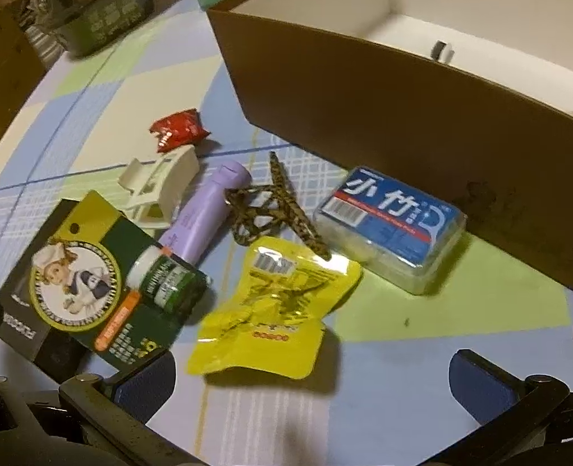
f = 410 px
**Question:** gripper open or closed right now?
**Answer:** It's open.

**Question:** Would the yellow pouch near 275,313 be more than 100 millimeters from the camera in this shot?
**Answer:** Yes.

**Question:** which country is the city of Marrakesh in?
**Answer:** Marrakesh is in Morocco.

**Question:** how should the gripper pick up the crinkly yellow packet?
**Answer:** Pinch it gently across its narrow middle so the contents don't get crushed.

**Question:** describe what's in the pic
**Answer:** An open gripper is over a pastel checked tablecloth with a yellow packet, a small clear box with a blue and red label, a dark green package, a purple cylinder and other small items next to a brown box.

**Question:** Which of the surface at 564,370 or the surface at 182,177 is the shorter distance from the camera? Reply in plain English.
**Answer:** I'd say the surface at 564,370.

